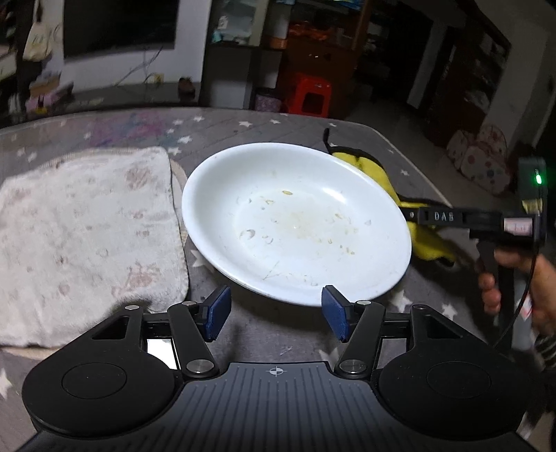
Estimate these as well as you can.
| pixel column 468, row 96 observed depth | 103.3 inches |
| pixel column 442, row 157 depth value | 111.2 inches |
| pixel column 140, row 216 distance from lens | 10.0 inches |
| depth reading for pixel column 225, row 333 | 7.3 inches |
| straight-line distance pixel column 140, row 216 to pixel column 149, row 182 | 2.5 inches |
